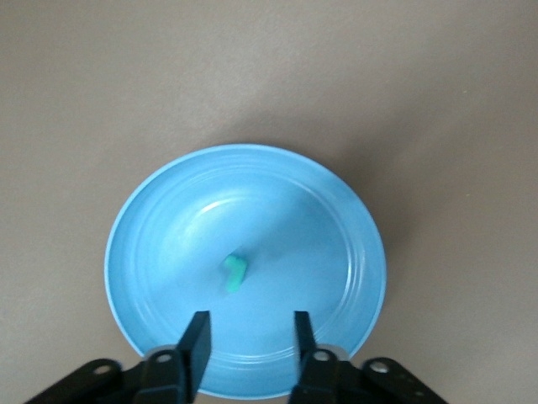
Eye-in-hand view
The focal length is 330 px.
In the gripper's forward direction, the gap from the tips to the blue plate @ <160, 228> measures 2.8 in.
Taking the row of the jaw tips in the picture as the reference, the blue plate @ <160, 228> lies above it.
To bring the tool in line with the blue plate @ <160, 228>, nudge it left.
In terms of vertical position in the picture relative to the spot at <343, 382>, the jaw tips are further up.
